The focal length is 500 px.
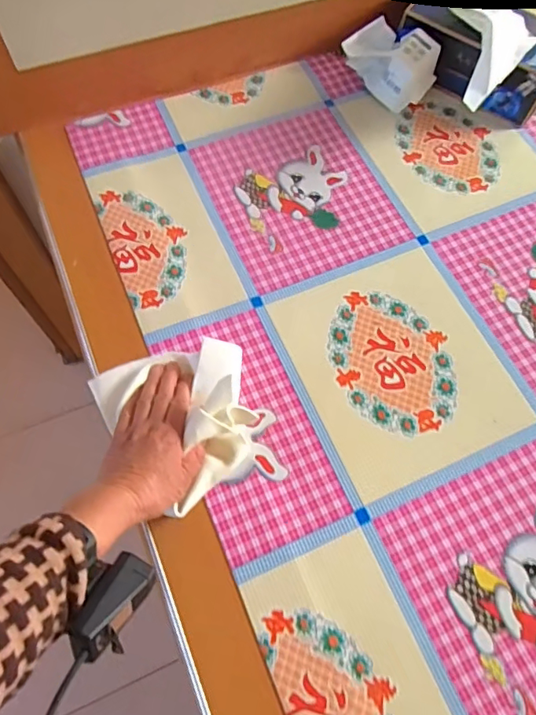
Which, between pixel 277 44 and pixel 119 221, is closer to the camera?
pixel 119 221

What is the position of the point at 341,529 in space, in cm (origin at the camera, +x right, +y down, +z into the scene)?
(7.3, 17.0, 49.5)

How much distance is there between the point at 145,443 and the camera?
0.474 metres

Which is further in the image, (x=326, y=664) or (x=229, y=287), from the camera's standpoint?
(x=229, y=287)

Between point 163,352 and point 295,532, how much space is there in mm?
240

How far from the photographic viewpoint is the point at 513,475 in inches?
20.72

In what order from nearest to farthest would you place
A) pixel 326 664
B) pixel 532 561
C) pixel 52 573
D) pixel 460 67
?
pixel 52 573 → pixel 326 664 → pixel 532 561 → pixel 460 67

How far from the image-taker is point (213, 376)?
532 mm

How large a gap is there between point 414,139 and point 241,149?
252 millimetres

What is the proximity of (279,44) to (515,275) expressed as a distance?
49.8 centimetres

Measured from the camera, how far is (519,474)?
527mm

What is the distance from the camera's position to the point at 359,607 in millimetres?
469

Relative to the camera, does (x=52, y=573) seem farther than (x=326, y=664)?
No

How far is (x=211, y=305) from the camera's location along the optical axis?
0.594m

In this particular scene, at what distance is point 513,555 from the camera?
49.3 cm

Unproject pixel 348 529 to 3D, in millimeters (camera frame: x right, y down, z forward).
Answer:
(80, 170, 494)

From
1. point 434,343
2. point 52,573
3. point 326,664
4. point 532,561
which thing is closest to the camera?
point 52,573

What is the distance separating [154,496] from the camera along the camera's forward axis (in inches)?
17.46

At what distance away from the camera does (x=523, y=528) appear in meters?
0.503

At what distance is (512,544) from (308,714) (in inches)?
9.85

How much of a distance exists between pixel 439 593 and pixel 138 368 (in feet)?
1.240

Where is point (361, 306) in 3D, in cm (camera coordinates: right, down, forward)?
(11.2, -6.1, 60.4)

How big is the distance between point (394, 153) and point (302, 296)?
0.278m
